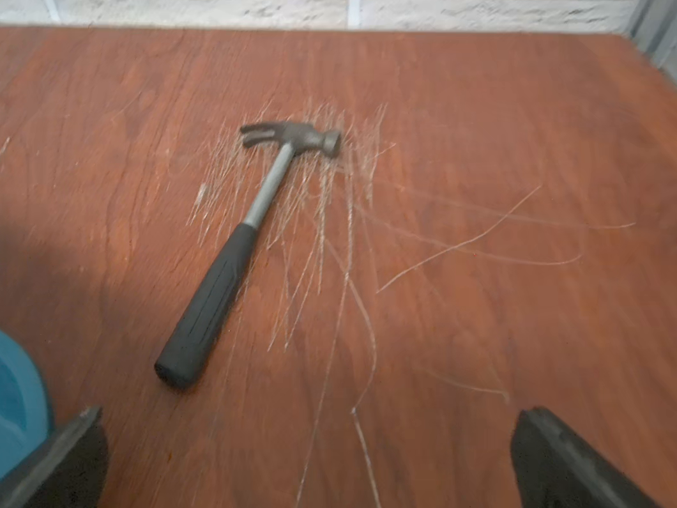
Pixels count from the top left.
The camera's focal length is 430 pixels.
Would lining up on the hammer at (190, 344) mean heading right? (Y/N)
N

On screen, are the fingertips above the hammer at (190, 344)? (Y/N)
N.

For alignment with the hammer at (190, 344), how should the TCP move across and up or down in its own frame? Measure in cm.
It's 5.6 cm left and 4.8 cm down in the gripper's frame.

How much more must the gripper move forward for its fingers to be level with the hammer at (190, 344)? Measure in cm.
7.6 cm ahead.

